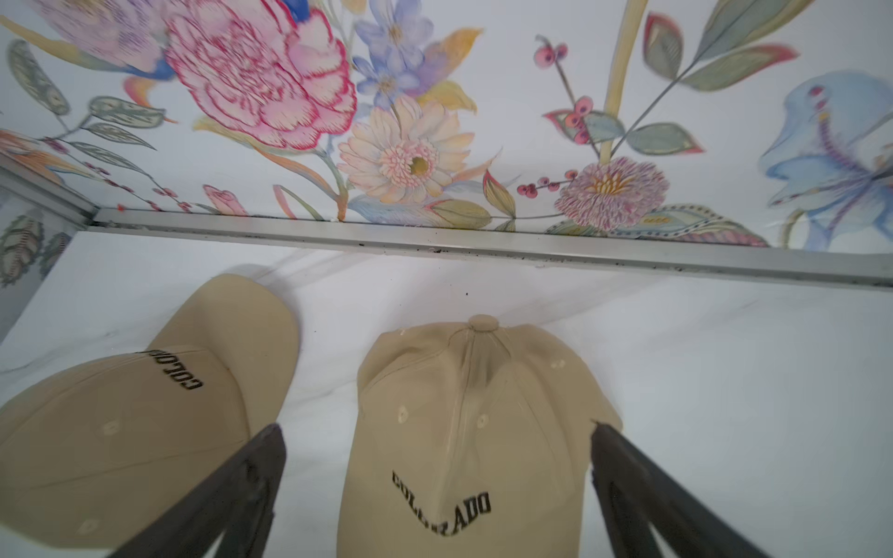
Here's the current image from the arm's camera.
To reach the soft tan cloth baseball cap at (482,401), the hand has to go right.
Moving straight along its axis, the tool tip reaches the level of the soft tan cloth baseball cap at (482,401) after 2 in.
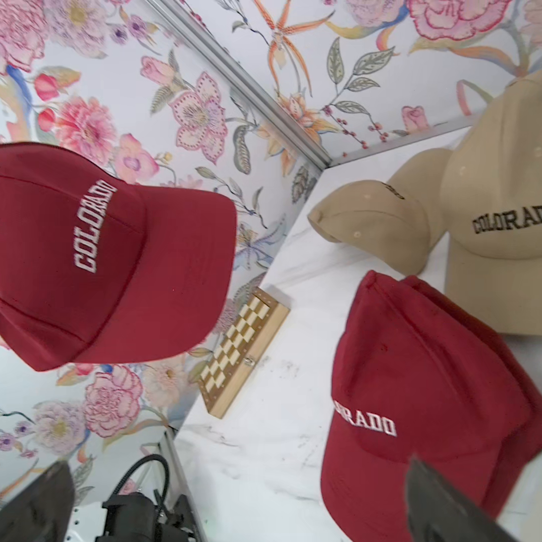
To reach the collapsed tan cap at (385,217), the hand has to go right.
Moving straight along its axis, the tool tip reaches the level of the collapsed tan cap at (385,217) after 14 in.
